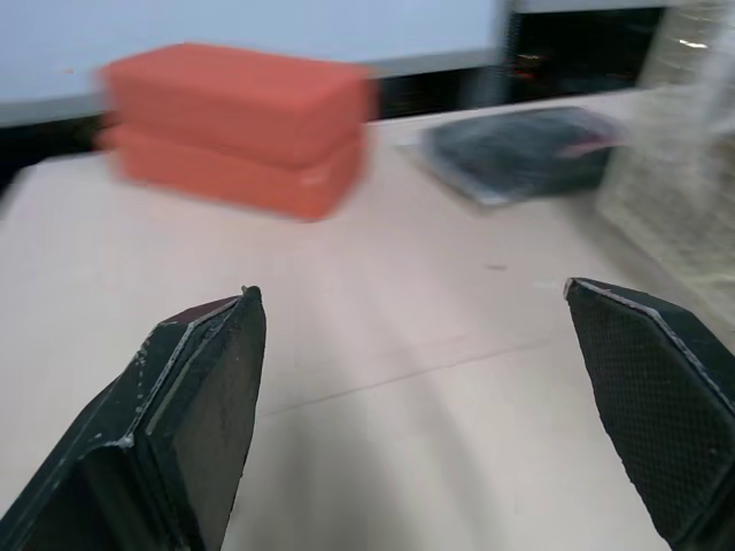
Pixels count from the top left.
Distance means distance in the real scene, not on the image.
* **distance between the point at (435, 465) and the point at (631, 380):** 0.148m
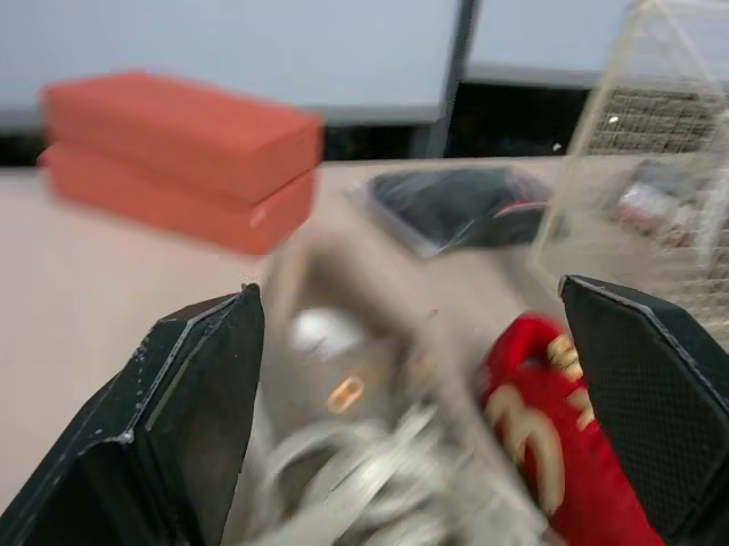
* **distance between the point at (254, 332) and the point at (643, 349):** 0.071m
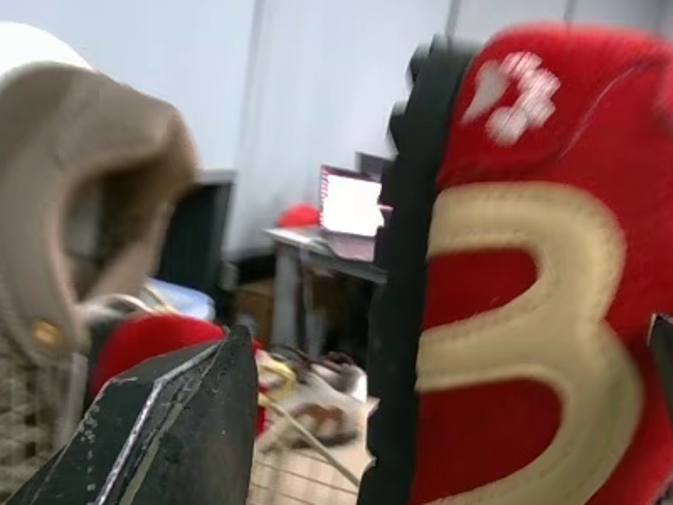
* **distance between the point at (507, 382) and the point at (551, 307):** 0.014m
